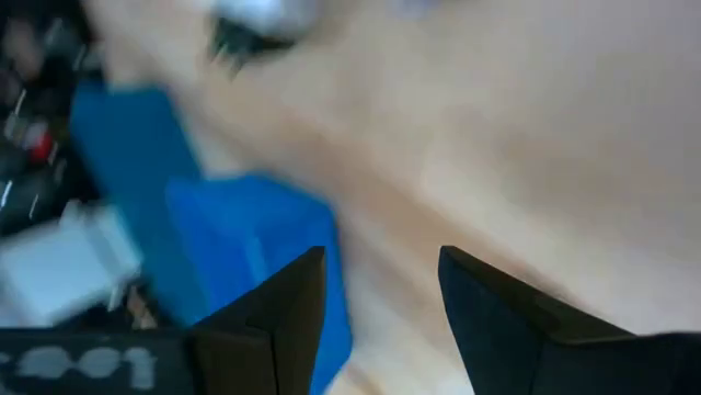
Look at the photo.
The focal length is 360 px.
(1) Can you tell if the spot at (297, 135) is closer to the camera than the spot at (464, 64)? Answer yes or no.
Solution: no
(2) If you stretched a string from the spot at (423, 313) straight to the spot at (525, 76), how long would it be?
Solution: Just about 13 centimetres.
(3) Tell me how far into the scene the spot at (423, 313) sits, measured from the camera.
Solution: It's roughly 19 centimetres from the lens.
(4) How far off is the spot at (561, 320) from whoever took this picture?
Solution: Roughly 6 centimetres.
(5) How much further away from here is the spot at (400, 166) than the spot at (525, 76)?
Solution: 5 centimetres, approximately.
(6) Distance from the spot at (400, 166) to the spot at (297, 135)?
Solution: Somewhere around 8 centimetres.
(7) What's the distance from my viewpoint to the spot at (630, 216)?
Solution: I'd say 10 centimetres.
